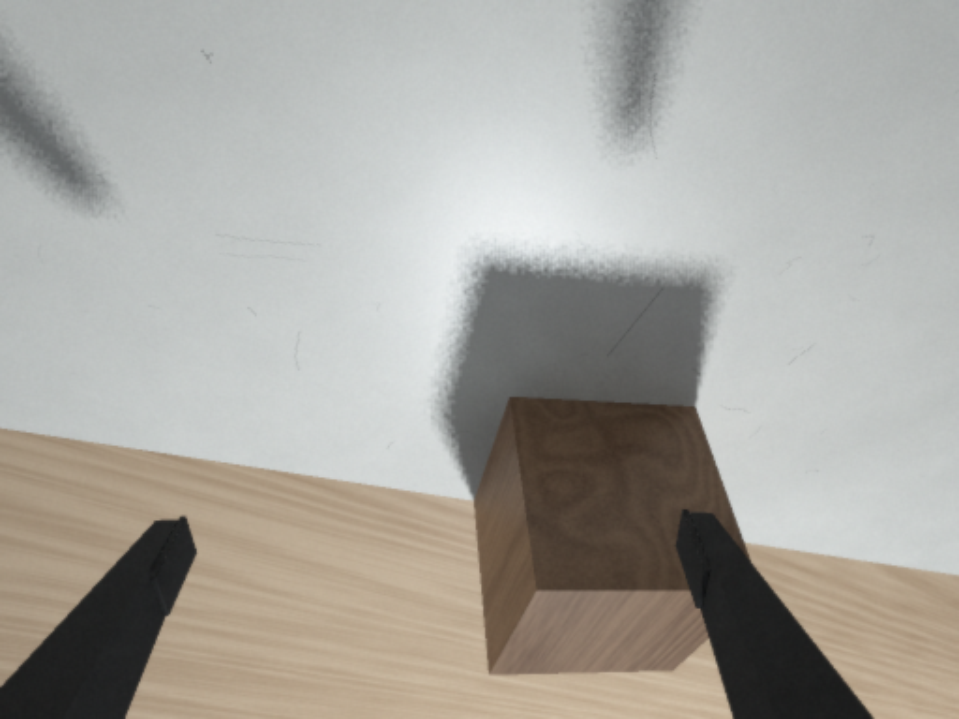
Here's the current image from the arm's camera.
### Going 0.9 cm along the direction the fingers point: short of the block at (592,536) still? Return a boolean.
True

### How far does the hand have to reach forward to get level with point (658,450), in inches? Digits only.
2.1

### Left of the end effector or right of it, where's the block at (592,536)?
right

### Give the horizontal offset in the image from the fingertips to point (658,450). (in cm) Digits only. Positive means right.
6.2

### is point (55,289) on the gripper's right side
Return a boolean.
False

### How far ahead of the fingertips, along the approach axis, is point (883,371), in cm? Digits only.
7.1

